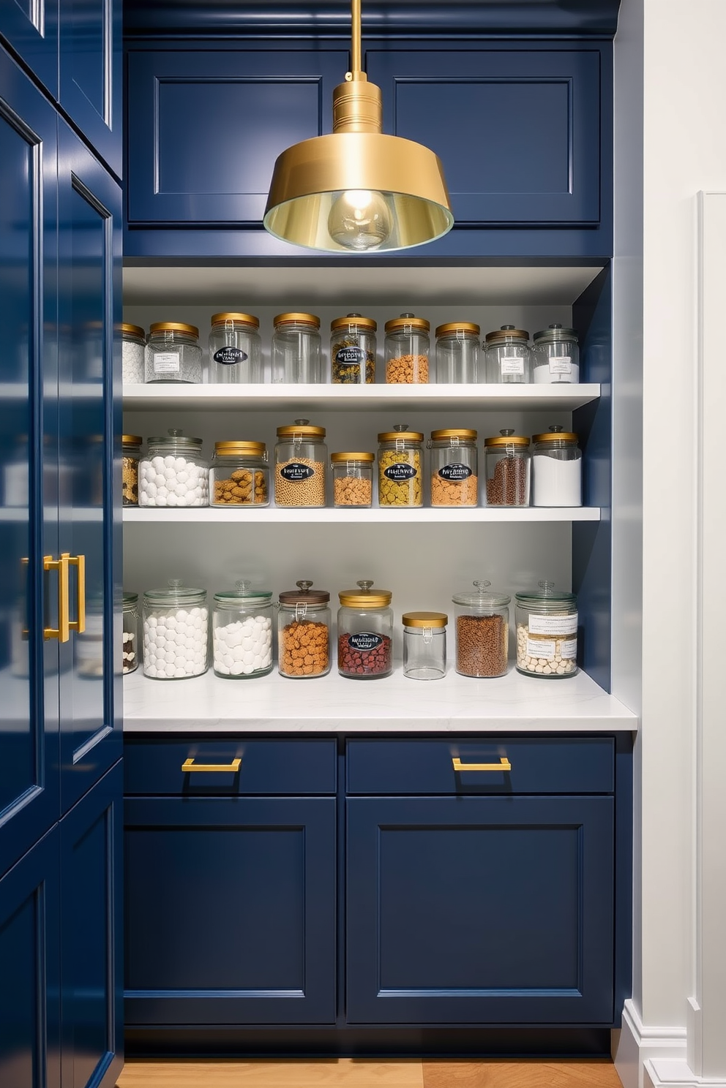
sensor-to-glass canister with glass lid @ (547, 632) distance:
7.5 ft
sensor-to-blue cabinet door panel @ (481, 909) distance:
6.8 ft
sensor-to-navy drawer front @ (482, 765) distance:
6.6 ft
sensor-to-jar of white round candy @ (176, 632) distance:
7.6 ft
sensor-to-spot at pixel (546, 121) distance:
7.0 ft
